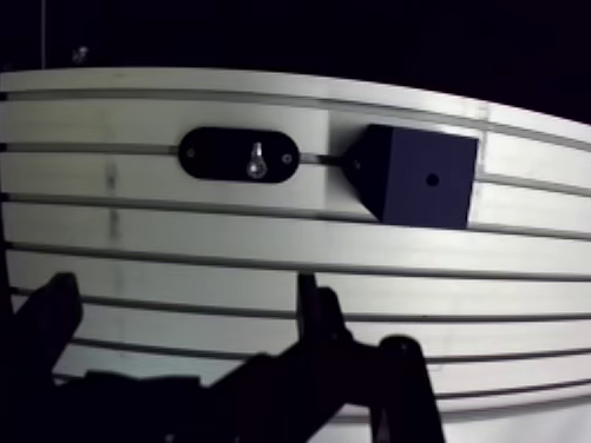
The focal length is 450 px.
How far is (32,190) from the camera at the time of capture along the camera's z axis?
1.249 feet

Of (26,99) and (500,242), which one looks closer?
(26,99)

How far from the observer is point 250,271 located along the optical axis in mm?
419

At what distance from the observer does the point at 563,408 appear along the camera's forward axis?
492 millimetres

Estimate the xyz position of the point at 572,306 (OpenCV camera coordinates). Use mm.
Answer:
(337, 100, 465)

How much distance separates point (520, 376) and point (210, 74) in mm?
484

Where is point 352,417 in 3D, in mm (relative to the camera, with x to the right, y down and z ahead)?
(66, 218, 469)

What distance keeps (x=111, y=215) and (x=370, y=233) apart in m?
0.24

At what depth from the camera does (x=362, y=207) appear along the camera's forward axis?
16.24 inches

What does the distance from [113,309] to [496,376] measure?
0.43 meters

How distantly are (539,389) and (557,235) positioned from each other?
20.8cm

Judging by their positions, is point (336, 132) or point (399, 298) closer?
point (336, 132)

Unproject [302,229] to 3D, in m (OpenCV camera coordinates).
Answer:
(0.006, 0.007, 0.414)

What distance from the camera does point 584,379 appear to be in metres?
0.50

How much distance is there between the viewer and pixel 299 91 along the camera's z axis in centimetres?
38.4

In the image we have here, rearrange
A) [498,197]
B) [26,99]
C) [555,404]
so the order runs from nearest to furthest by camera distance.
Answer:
[26,99], [498,197], [555,404]

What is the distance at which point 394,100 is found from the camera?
0.39 metres

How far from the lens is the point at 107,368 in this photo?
432mm

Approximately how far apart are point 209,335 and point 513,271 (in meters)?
0.33

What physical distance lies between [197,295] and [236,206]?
9.3 cm

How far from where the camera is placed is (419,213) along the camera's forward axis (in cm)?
34.6

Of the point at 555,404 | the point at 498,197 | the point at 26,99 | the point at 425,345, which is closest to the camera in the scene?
the point at 26,99

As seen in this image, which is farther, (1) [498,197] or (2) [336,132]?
(1) [498,197]
